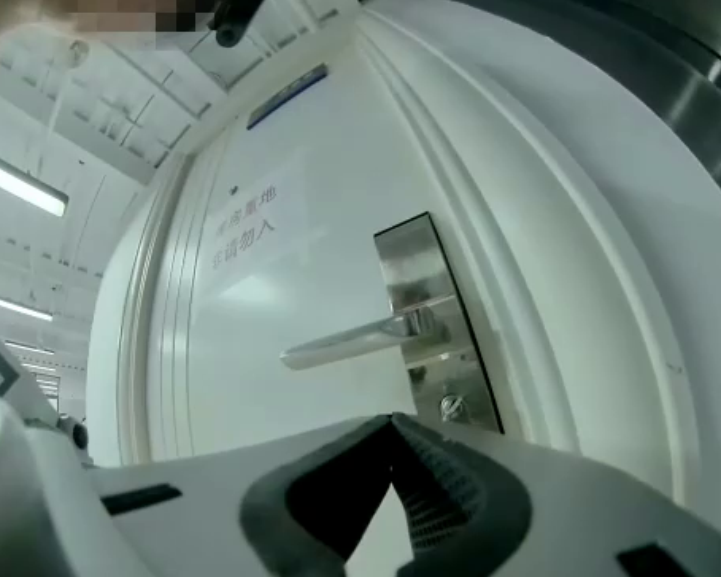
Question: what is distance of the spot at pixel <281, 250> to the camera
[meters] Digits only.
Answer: 0.357

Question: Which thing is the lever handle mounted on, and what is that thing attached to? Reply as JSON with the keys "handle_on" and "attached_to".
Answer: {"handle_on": "rectangular plate", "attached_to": "door"}

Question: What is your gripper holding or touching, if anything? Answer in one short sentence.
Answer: My gripper doesn't appear to be holding or touching anything.

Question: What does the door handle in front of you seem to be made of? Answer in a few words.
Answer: Shiny silver metal

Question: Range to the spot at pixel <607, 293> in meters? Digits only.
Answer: 0.111

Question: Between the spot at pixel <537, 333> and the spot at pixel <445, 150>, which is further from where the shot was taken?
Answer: spot at pixel <445, 150>

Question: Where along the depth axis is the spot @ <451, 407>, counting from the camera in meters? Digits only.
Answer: 0.176

